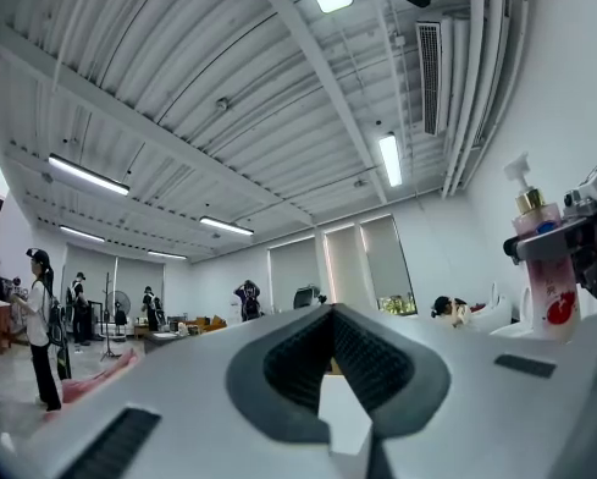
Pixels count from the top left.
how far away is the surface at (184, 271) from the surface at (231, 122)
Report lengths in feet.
20.0 ft
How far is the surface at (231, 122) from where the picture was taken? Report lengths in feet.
5.5 ft
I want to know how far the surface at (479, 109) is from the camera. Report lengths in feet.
3.2 ft
